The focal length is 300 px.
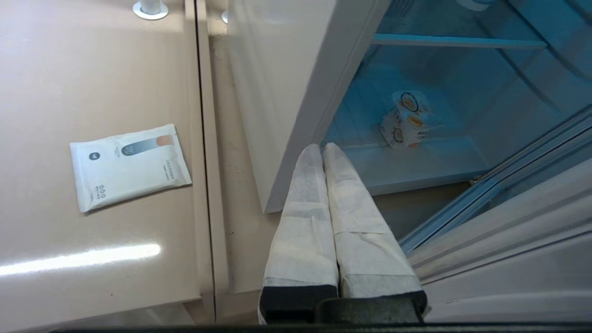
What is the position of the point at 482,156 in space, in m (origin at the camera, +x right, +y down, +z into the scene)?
(0.289, -0.021, 0.468)

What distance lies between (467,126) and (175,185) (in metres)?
0.450

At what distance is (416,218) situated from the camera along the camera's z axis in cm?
45.1

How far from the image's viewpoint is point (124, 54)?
489 mm

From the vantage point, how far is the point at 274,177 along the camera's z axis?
0.302m

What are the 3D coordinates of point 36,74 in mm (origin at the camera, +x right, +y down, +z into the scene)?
(-377, -137, 433)

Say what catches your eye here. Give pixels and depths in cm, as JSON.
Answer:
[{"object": "cup", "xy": [407, 122], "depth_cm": 38.7}, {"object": "white packet", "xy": [129, 164], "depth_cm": 38.7}]

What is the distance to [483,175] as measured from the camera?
46.8 cm

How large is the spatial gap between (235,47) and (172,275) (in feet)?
1.082

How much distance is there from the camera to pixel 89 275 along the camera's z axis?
318 mm

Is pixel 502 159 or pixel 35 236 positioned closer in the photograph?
pixel 35 236

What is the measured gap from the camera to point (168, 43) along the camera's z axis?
1.721ft

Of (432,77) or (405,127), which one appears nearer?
(405,127)

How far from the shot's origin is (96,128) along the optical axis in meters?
0.408

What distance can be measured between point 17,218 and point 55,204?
0.036 m

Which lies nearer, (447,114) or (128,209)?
(128,209)

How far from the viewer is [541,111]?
1.244 ft

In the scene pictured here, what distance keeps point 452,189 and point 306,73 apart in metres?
0.409
